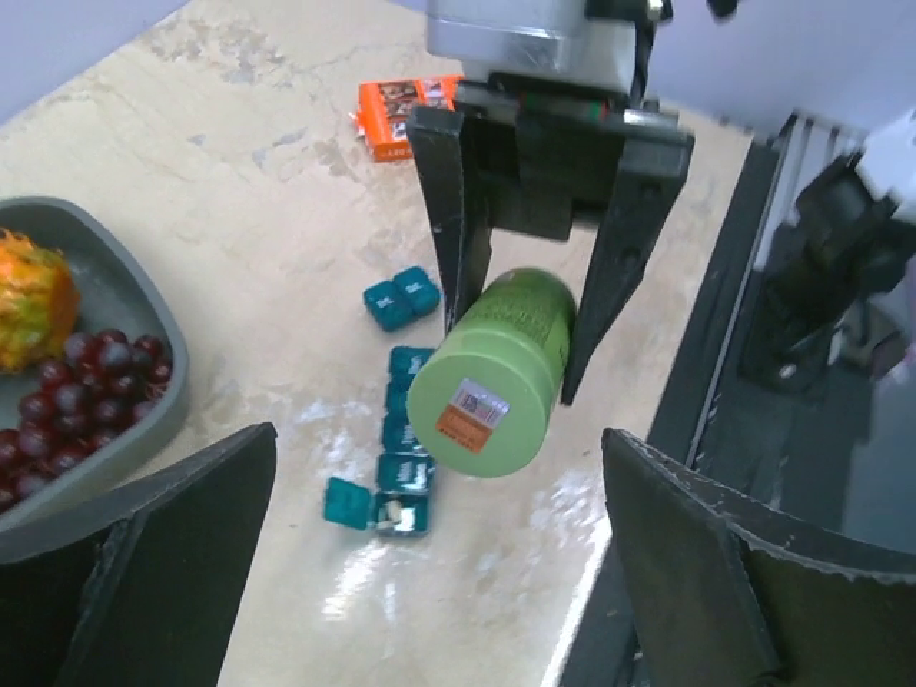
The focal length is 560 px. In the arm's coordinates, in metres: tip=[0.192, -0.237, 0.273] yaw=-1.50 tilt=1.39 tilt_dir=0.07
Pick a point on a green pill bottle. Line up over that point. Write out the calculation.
Green pill bottle: pixel (481, 400)
Going straight down, the gripper lands at: (449, 589)
Error right in the picture ≈ 0.013 m
Error up in the picture ≈ 0.025 m
Picture right, in the arm's axes = (cos(yaw), sin(yaw)) = (cos(-1.50), sin(-1.50)) = (0.071, -0.997)
Picture up, in the arm's axes = (-sin(yaw), cos(yaw)) = (0.997, 0.071)
Move = error right * picture right + error up * picture up = 0.013 * (0.071, -0.997) + 0.025 * (0.997, 0.071) = (0.026, -0.011) m
New position = tip + move = (0.192, -0.237) + (0.026, -0.011) = (0.218, -0.248) m
Distance to move = sqrt(0.026^2 + (-0.011)^2) = 0.028 m
Lined up before moving (within 0.02 m)? 0.028 >= 0.02, so no
